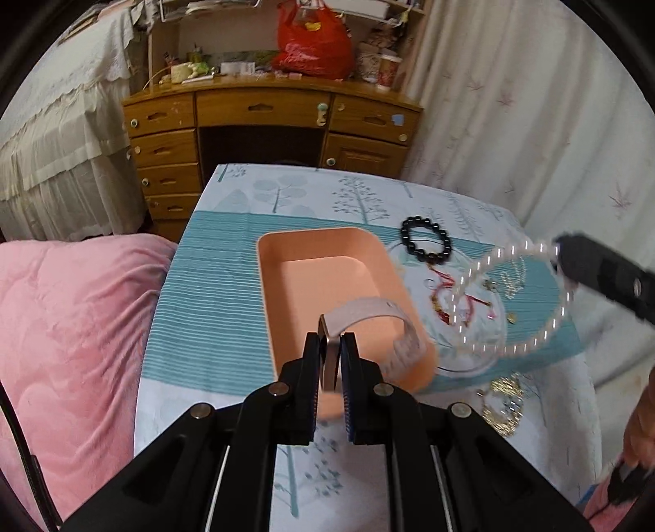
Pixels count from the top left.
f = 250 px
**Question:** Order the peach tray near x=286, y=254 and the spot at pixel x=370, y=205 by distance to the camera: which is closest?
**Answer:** The peach tray near x=286, y=254.

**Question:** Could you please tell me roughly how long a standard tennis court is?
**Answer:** About 24 metres

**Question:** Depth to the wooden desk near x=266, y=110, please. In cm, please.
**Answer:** 72.7 centimetres.

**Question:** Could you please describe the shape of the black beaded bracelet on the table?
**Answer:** A round ring

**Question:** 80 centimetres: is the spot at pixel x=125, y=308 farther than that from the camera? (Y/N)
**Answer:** N.

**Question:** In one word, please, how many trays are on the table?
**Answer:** One

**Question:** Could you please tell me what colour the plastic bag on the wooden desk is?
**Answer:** The plastic bag is red.

